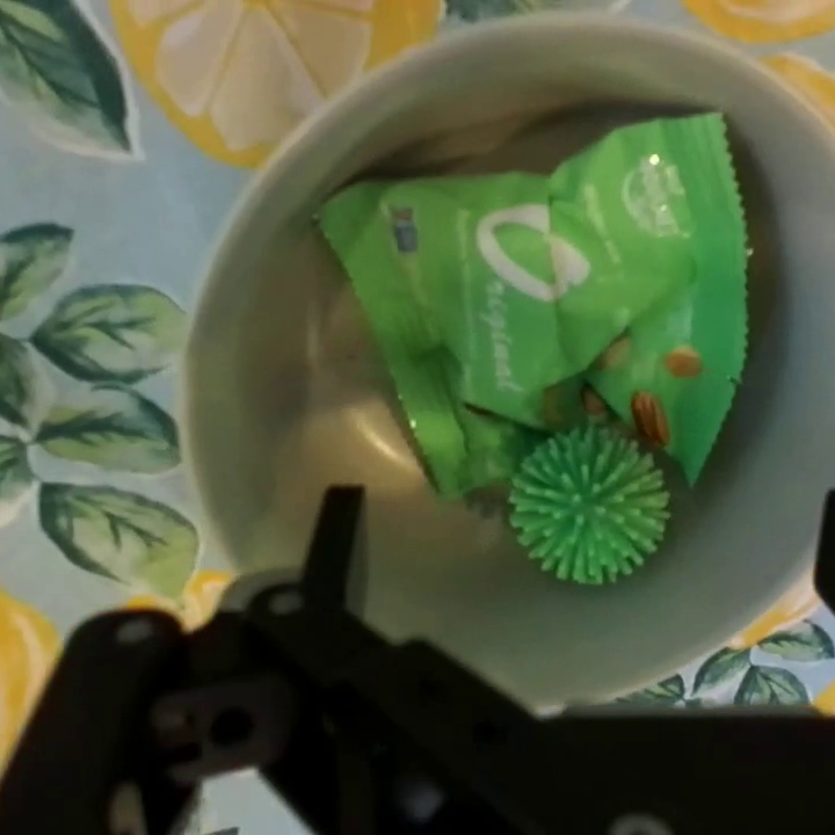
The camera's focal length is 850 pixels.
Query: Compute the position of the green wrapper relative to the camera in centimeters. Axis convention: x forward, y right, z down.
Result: (18.3, 2.2, -3.0)
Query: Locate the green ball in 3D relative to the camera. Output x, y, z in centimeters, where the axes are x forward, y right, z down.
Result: (19.8, 3.5, 2.0)
